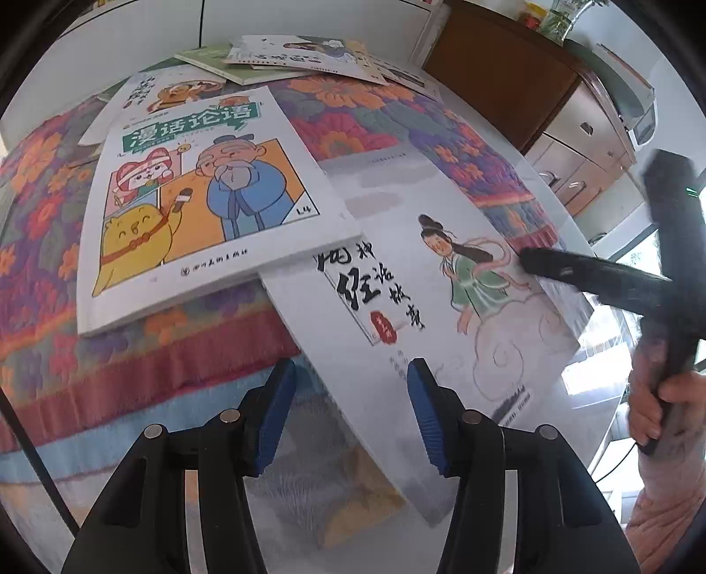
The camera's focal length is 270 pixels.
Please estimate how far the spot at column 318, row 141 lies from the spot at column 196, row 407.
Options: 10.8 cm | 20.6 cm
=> 20.6 cm
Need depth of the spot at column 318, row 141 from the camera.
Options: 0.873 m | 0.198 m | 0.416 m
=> 0.198 m
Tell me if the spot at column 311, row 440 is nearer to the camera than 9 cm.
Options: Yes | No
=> No
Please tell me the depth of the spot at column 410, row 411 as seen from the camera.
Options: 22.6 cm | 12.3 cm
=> 12.3 cm
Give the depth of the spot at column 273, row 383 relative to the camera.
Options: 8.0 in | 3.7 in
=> 3.7 in
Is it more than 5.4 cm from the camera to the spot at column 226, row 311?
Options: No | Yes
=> Yes
